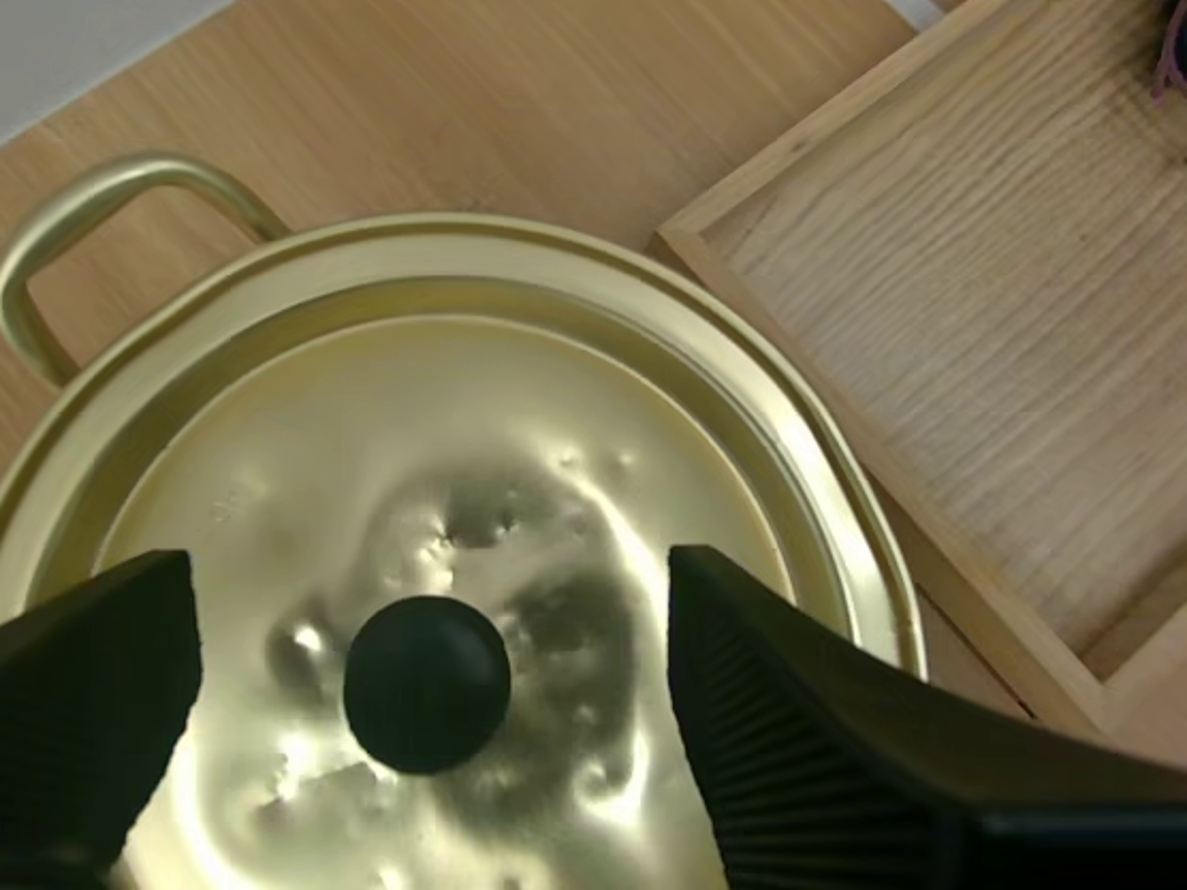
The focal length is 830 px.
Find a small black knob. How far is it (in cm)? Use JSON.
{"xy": [425, 686], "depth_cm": 13.2}
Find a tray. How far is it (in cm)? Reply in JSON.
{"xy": [957, 244], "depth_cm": 23.8}
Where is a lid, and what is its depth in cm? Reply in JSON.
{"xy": [487, 415], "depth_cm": 16.0}
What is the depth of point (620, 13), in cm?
26.4
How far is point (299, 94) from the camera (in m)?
0.254
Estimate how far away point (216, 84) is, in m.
0.254
